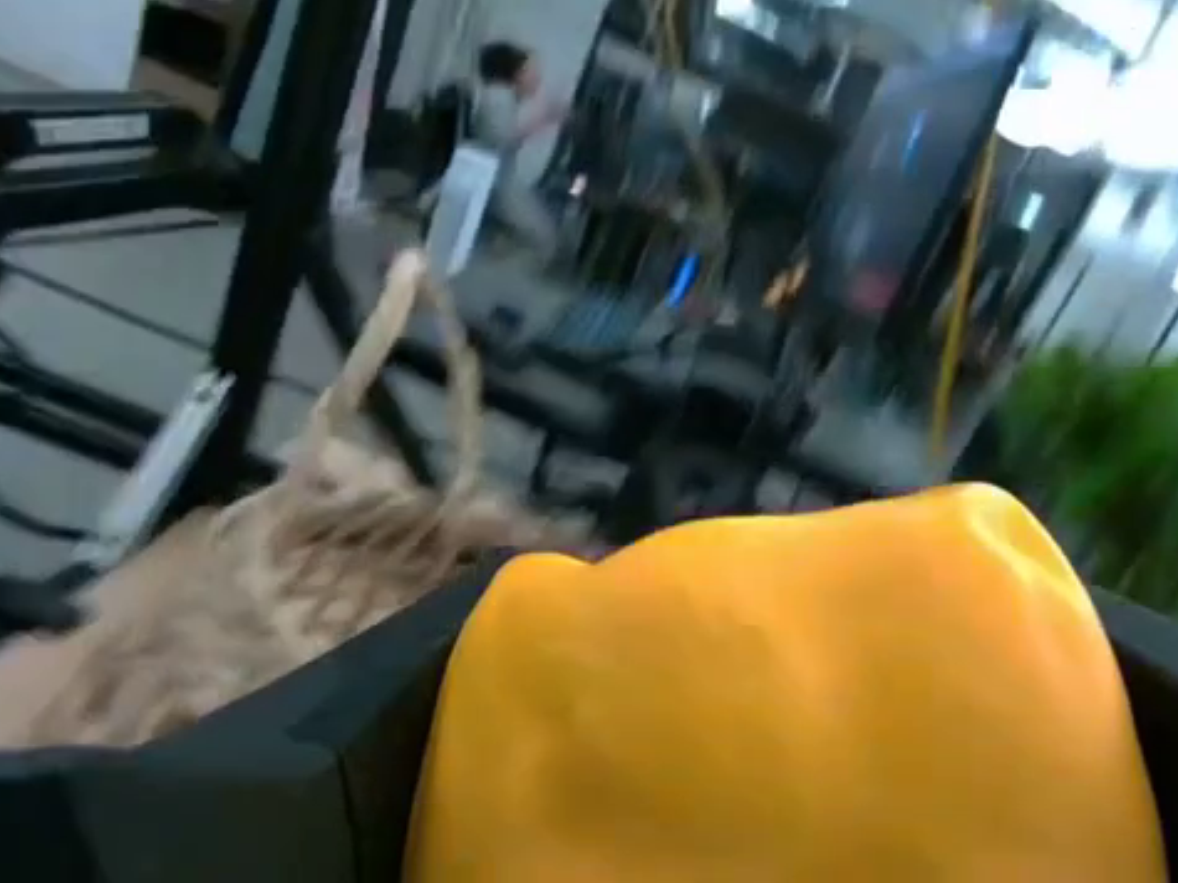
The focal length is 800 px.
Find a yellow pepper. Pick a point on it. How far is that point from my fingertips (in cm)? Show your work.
Where the fingertips would meet: at (766, 582), depth ≈ 10.9 cm
Yellow pepper: at (789, 698), depth ≈ 6.9 cm
Forward = object depth - fingertip depth = 6.9 - 10.9 = -4.0 cm
Right of the fingertips ≈ -0.2 cm
Down from the fingertips ≈ 0.3 cm
Straight-line distance = sqrt(forward^2 + right^2 + down^2) = sqrt((-4.0)^2 + (-0.2)^2 + 0.3^2) = 4.0 cm
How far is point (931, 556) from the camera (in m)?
0.07
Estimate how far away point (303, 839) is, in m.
0.05
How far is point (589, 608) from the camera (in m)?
0.07
